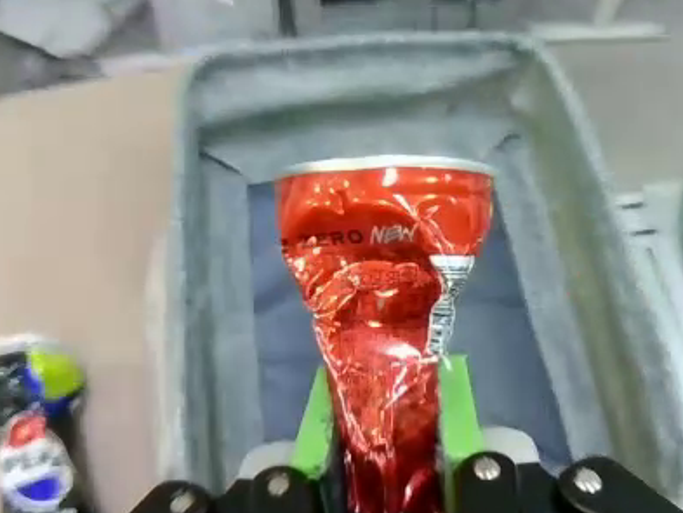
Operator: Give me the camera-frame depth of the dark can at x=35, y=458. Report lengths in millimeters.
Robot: Around 275 millimeters.
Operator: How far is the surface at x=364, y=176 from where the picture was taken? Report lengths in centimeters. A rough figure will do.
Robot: That's 14 centimeters.
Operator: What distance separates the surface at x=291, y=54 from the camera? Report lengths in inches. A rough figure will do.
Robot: Somewhere near 15 inches.
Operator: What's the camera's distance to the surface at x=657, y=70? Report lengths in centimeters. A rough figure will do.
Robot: Looks like 165 centimeters.
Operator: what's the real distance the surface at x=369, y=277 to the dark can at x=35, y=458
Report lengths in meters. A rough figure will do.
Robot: Approximately 0.23 meters.
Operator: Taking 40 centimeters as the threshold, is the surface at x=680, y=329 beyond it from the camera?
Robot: Yes.
